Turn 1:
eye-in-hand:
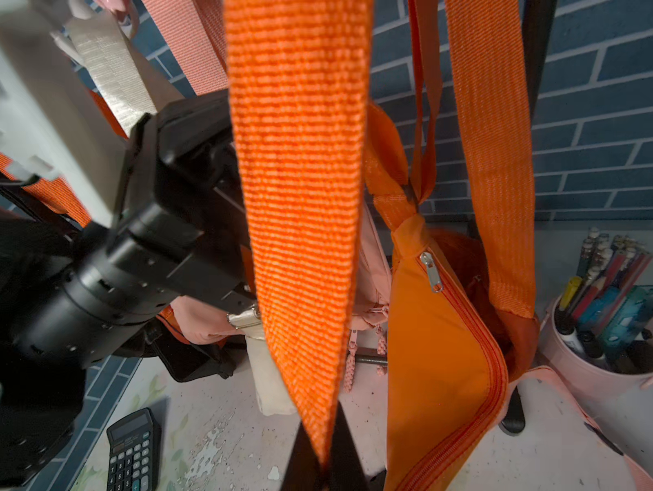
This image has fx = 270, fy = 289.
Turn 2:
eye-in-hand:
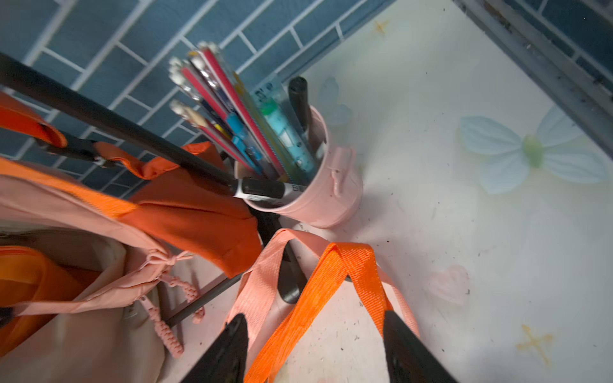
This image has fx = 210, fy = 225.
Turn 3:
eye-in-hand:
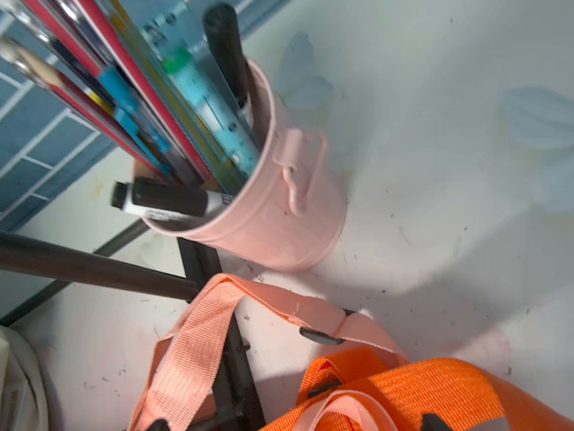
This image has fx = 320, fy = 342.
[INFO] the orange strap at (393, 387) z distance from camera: 15.6 centimetres
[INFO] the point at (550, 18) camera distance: 22.2 centimetres
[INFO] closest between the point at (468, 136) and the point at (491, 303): The point at (491, 303)
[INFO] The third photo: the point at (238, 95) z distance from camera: 17.0 centimetres
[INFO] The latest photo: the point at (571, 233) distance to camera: 18.1 centimetres
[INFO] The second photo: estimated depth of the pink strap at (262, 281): 23.1 centimetres
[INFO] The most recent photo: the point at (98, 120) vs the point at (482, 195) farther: The point at (482, 195)
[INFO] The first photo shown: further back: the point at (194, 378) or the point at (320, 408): The point at (194, 378)
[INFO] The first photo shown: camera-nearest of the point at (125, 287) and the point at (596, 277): The point at (125, 287)
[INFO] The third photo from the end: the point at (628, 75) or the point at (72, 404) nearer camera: The point at (72, 404)
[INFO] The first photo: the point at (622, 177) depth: 40.0 centimetres
